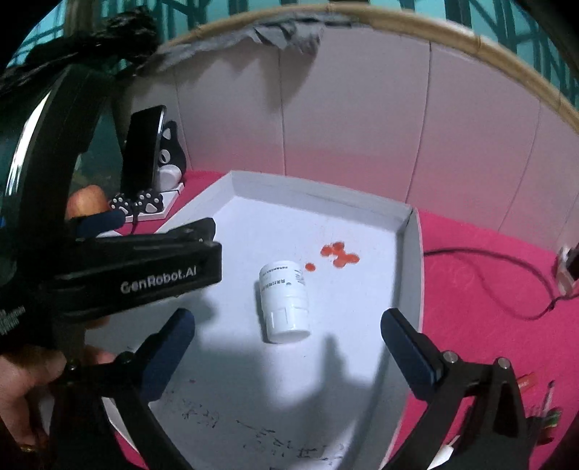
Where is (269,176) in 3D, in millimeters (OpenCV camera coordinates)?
(-23, -88, 282)

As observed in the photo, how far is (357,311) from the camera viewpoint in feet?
0.598

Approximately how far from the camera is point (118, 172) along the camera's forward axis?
0.369 m

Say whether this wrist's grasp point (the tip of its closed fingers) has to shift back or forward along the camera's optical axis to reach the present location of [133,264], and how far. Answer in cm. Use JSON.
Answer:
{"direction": "back", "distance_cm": 6.1}

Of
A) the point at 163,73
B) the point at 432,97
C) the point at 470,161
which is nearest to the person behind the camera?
the point at 432,97

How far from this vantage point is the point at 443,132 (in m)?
0.212

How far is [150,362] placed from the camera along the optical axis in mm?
63

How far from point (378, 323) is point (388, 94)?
0.263 m

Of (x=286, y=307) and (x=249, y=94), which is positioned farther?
(x=249, y=94)

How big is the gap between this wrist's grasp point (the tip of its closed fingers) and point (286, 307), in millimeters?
23

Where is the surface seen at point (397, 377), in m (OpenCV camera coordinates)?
(0.074, 0.090, 0.118)

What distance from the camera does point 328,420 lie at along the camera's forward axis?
118mm

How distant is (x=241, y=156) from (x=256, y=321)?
274 mm

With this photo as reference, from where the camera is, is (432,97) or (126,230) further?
(126,230)

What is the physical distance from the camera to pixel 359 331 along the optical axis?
0.169m

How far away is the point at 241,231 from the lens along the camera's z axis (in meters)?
0.264

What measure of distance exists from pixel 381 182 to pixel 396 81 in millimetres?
149

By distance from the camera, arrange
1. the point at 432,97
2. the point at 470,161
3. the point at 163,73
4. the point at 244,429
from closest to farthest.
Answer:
the point at 244,429, the point at 432,97, the point at 470,161, the point at 163,73

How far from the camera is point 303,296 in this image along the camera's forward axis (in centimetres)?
15.9

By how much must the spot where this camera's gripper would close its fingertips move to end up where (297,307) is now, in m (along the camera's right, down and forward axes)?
(0.006, 0.007, 0.022)

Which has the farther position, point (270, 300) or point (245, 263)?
point (245, 263)

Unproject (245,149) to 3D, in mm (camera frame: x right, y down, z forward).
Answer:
(-69, -154, 335)

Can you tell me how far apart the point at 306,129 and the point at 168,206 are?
0.761ft

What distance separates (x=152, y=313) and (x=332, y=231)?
0.217m

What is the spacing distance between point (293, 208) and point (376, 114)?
0.170 metres

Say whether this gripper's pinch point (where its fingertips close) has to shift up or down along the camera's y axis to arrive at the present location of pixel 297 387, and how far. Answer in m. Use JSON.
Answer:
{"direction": "down", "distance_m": 0.068}

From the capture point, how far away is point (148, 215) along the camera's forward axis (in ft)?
0.932
